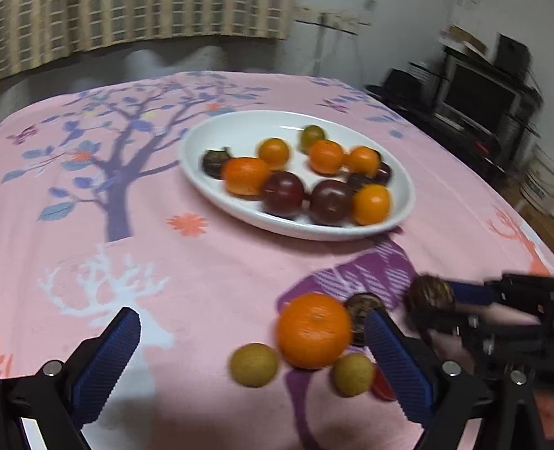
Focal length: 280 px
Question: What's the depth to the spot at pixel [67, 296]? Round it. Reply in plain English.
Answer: About 15 centimeters.

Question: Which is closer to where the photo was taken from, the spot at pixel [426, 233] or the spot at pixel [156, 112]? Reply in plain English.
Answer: The closer one is the spot at pixel [426, 233].

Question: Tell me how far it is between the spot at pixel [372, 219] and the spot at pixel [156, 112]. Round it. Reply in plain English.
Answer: That's roughly 37 centimeters.

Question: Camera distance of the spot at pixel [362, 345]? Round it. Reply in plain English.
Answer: Its depth is about 17 centimeters.

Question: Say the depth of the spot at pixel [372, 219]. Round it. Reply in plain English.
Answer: 23 centimeters or so.

